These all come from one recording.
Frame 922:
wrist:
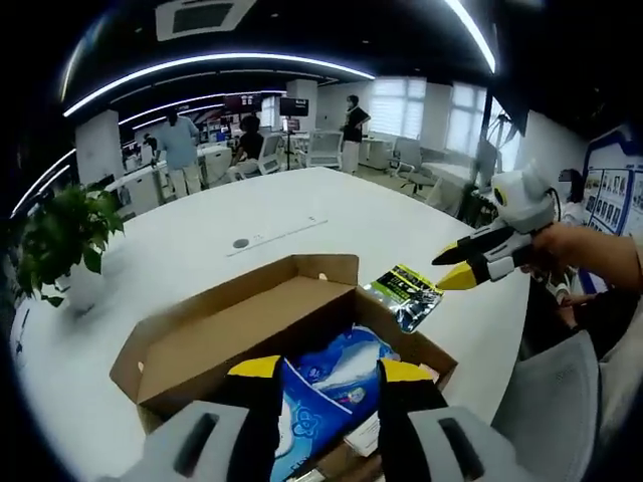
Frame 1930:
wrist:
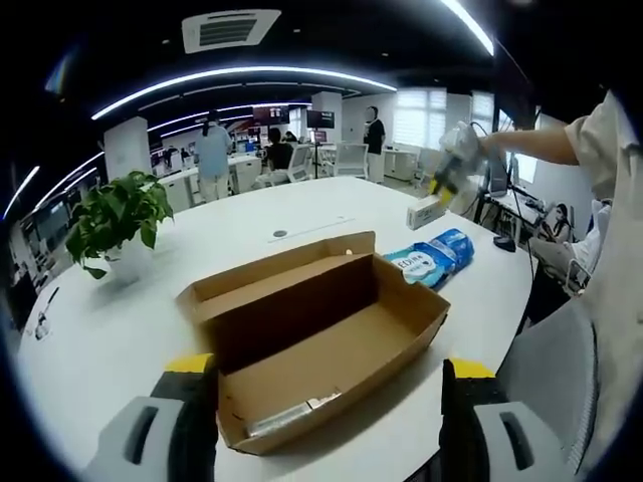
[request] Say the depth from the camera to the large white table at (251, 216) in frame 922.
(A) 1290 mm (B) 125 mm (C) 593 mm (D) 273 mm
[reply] (C)
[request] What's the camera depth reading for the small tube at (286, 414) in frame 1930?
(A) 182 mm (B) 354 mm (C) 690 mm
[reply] (A)
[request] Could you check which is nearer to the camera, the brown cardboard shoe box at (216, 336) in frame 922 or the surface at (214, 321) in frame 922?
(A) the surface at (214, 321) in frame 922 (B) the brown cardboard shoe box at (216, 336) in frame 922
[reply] (B)
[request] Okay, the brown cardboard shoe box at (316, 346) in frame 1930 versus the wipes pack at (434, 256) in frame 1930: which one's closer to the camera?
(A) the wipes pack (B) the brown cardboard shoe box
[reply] (B)
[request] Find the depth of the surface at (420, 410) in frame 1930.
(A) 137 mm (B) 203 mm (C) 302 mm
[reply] (B)
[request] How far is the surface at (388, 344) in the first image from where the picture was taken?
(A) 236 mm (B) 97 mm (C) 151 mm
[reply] (A)
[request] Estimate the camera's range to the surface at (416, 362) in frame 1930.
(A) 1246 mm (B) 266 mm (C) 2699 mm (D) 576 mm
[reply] (B)
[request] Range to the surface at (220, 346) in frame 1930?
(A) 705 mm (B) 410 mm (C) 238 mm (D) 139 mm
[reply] (C)
